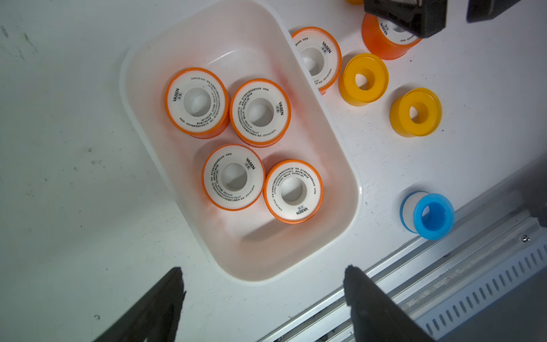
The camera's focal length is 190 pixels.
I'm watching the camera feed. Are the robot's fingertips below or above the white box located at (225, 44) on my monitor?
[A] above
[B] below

B

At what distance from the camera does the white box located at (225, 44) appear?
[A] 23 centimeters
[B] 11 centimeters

A

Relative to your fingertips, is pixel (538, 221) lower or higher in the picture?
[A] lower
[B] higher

B

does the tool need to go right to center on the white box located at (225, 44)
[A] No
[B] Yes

A

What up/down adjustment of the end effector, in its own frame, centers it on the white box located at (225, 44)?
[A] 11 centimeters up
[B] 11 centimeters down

A

